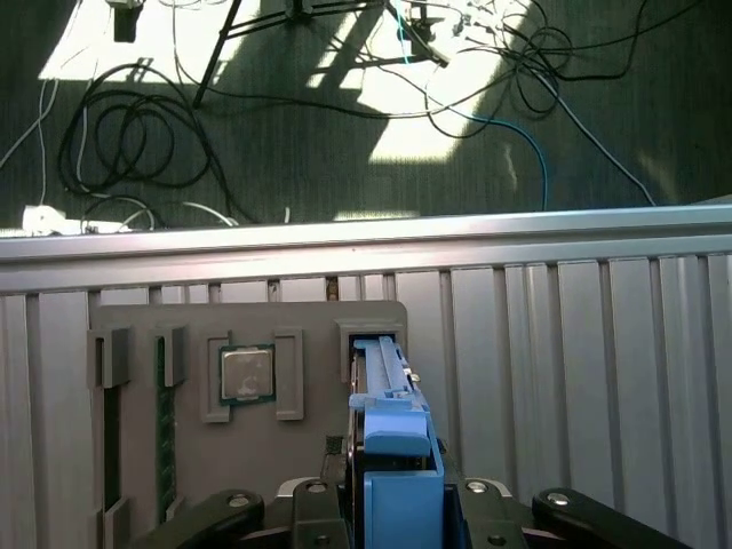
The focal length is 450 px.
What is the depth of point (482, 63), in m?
1.22
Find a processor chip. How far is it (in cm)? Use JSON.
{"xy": [247, 373], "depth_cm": 29.1}
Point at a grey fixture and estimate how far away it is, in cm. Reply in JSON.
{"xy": [136, 332], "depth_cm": 29.3}
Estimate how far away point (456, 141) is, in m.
1.21
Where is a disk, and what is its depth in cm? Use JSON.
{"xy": [394, 439], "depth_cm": 12.0}
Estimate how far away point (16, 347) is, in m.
0.30
